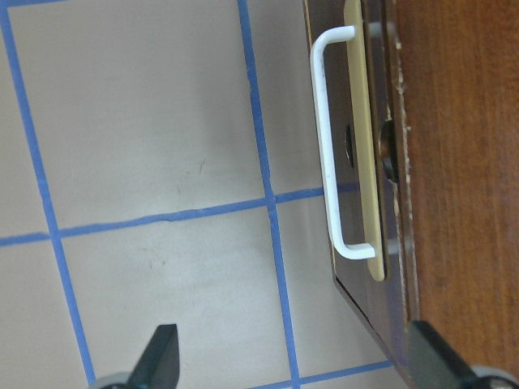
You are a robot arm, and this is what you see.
tool tip to the white handle seen at (x=323, y=137) (inches)	6.0
